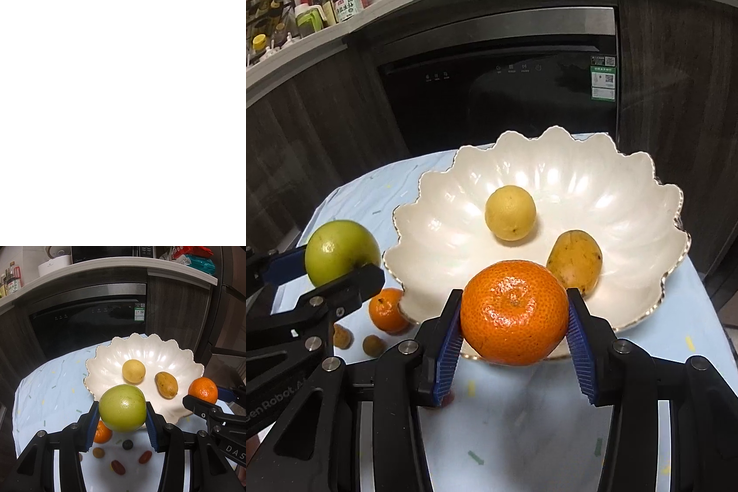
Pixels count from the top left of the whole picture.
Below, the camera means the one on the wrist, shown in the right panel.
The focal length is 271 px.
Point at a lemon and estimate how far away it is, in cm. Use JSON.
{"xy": [510, 213], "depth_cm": 25.7}
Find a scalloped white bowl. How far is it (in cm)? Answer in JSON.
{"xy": [598, 169], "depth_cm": 30.7}
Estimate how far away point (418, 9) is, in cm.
40.3
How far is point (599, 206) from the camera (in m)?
0.301
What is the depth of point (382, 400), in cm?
5.0
